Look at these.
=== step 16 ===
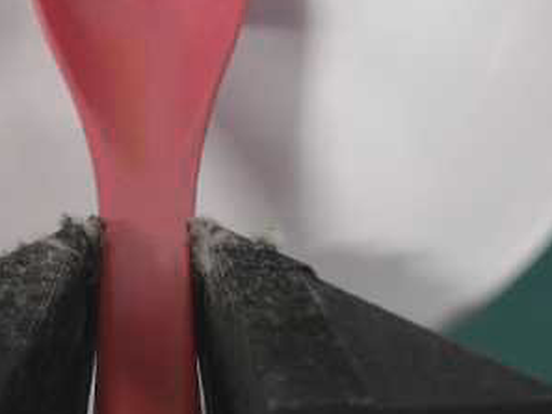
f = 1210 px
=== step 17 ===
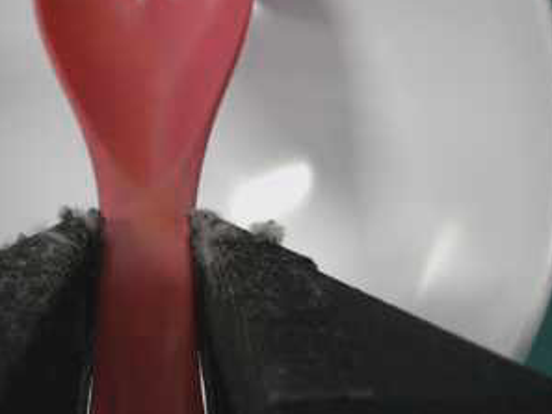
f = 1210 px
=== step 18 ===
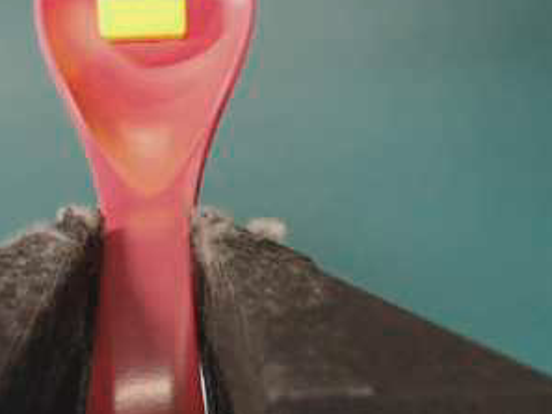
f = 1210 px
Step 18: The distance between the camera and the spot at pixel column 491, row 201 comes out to 502 millimetres.
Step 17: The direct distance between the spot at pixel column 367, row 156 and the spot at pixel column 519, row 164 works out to 41 millimetres.
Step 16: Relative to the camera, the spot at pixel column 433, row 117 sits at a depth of 198 millimetres.
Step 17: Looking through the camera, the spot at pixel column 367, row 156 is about 236 millimetres away.
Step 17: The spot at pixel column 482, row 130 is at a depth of 209 millimetres.
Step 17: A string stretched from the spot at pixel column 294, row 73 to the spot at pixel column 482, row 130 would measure 47 millimetres.
